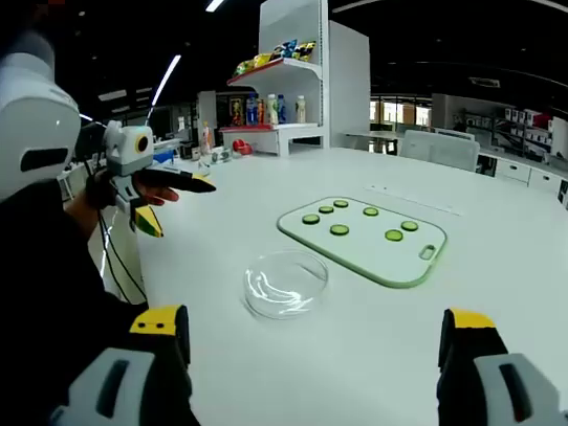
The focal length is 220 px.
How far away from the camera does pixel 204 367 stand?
0.17 m

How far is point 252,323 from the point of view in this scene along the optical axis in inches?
8.70

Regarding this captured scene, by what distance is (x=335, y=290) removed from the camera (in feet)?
0.85

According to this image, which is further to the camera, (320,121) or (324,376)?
(320,121)

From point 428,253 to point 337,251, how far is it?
0.477ft

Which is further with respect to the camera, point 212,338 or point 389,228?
point 389,228

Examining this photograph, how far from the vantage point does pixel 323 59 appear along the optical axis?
44.85 inches

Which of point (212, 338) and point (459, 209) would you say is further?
point (459, 209)

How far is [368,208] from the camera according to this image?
1.465 feet

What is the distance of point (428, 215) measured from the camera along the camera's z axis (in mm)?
413

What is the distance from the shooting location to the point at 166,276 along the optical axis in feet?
0.98

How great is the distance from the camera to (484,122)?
11.317 ft

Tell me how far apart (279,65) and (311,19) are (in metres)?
0.52

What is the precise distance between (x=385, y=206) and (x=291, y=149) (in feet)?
3.33

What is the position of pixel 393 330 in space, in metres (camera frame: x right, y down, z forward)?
(0.110, 0.126, 0.187)

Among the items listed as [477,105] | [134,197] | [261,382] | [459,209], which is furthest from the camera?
[477,105]

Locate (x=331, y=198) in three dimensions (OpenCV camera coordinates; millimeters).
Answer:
(117, -36, 532)

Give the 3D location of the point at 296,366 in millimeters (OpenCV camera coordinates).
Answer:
(6, 142, 168)

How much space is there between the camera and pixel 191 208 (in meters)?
0.55

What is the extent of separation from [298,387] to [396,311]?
138 mm

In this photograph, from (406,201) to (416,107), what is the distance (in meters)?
6.20

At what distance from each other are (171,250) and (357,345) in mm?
339

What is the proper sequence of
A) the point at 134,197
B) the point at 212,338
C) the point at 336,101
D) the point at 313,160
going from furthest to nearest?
the point at 336,101, the point at 313,160, the point at 134,197, the point at 212,338
